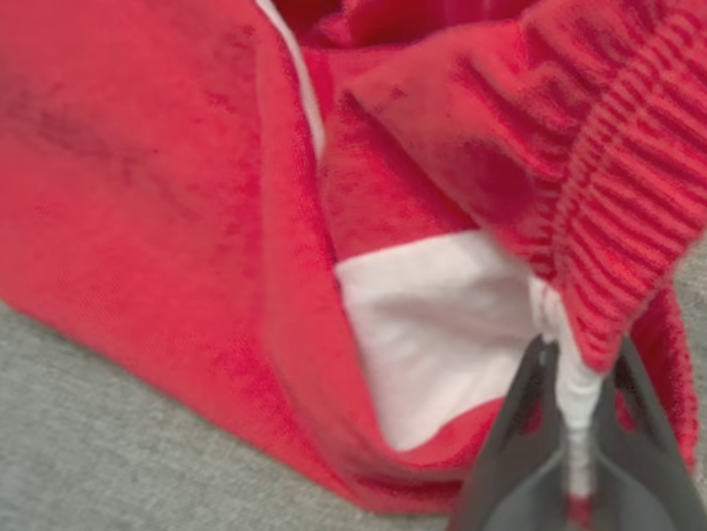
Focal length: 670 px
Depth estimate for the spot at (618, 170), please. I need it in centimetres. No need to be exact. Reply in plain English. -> I'd estimate 7 cm.
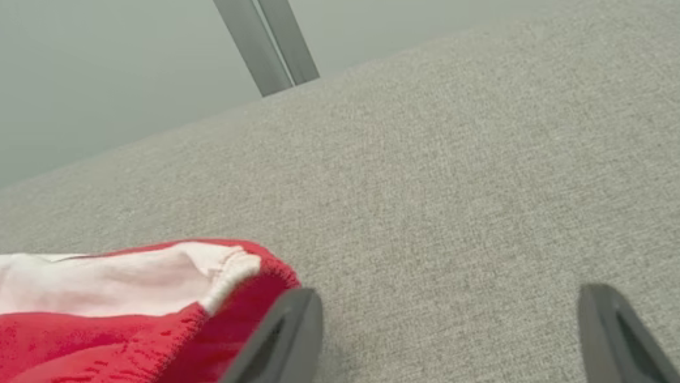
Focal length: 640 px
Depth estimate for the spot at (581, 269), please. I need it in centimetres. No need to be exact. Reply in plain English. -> I'd estimate 21 cm.
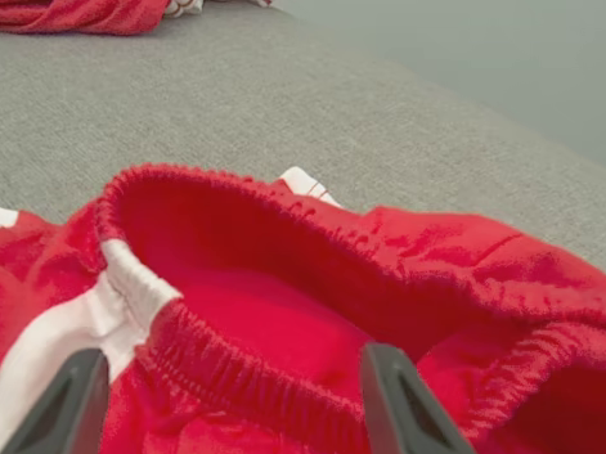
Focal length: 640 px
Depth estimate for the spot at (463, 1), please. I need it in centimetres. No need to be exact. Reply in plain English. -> I'd estimate 70 cm.
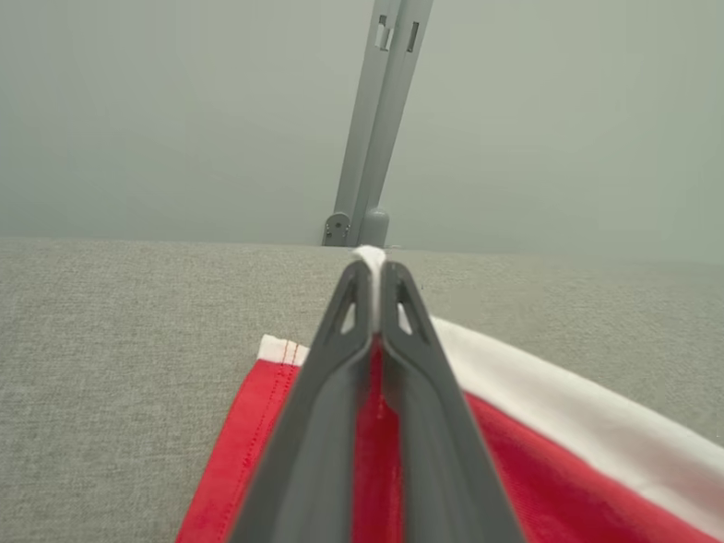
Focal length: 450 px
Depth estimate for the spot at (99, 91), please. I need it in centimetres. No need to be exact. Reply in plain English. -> I'd estimate 47 cm.
